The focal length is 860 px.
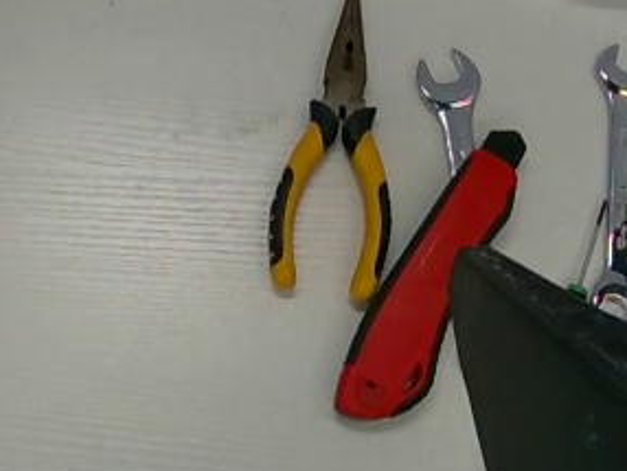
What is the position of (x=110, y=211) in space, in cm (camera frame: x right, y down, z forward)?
(-9.9, -1.2, 41.2)

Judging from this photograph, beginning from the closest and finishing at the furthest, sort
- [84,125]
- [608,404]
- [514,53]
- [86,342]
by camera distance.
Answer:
1. [608,404]
2. [86,342]
3. [84,125]
4. [514,53]

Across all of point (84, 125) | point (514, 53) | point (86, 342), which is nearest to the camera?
point (86, 342)

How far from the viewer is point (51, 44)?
0.43 metres

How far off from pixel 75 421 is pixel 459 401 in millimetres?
174

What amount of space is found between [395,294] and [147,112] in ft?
0.50

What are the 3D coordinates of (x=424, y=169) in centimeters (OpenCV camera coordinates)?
(5.4, -3.3, 43.2)

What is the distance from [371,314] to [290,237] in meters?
0.05

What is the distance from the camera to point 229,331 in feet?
1.32

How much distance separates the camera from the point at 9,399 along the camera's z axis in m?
0.39

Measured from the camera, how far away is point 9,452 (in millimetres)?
379

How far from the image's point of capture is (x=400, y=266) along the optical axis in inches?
15.57

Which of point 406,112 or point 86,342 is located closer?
point 86,342

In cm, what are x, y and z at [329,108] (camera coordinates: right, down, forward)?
(0.8, -6.3, 42.4)

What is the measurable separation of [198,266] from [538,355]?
30.7 cm

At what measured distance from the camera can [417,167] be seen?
0.43m

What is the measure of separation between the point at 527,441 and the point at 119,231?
317mm

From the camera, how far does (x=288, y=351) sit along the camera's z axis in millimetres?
403

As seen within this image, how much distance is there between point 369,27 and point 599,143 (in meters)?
0.13

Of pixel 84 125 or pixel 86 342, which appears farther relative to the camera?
pixel 84 125

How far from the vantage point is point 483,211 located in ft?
1.32

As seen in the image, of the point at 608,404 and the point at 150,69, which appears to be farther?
the point at 150,69

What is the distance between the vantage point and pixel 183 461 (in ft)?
1.27
